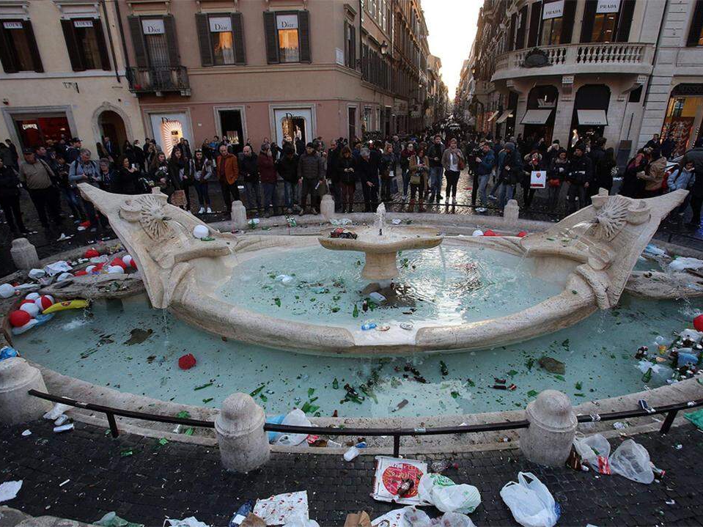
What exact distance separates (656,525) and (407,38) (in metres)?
44.5

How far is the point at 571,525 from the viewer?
2770mm

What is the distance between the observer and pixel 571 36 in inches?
739

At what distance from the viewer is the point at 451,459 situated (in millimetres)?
3331

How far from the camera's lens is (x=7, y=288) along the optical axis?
21.4 ft

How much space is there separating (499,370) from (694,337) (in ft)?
9.08

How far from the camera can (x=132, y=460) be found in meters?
3.38

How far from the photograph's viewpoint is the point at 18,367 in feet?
12.3

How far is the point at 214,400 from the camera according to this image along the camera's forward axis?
4406 millimetres

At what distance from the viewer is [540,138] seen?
2077 cm

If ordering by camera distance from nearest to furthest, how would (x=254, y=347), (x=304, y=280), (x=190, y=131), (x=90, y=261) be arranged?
(x=254, y=347)
(x=304, y=280)
(x=90, y=261)
(x=190, y=131)

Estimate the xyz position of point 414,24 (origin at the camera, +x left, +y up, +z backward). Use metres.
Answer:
(-6.97, 26.30, -44.95)

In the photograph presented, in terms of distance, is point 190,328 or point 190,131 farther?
point 190,131

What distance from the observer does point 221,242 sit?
22.2 feet

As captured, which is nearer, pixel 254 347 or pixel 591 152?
pixel 254 347

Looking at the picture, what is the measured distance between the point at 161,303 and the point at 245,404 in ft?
10.3

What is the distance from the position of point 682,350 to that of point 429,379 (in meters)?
3.16

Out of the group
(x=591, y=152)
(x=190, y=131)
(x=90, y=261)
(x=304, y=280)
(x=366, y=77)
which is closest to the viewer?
(x=304, y=280)

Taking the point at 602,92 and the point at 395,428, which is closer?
the point at 395,428

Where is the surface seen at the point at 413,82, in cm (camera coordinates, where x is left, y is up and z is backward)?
(-697, 2038, -4598)

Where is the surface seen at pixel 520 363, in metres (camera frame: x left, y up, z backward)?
(-2.03, -1.21, -4.89)

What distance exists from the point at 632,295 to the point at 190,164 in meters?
10.7

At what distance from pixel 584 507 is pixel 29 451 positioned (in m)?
4.39
